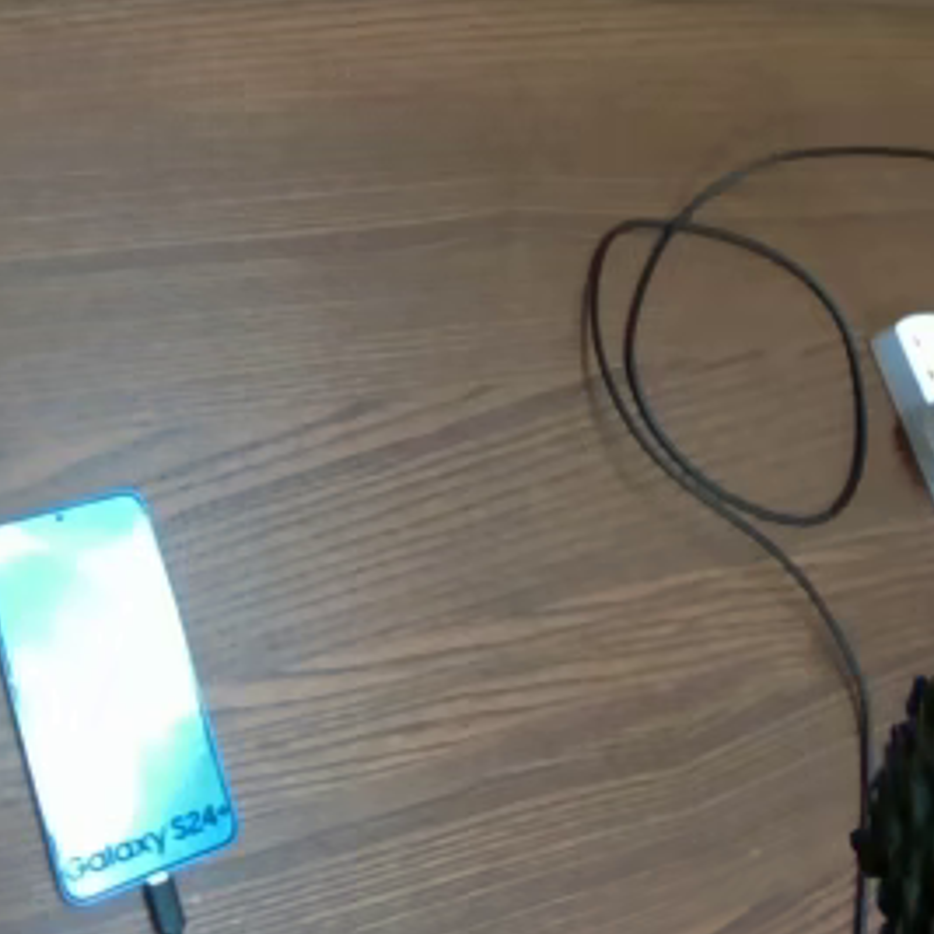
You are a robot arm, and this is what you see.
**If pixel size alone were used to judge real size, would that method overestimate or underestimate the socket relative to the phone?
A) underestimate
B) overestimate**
A) underestimate

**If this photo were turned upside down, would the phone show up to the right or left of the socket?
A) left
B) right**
B) right

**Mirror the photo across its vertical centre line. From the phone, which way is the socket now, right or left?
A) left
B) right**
A) left

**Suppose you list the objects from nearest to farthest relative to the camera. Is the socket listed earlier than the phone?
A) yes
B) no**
B) no

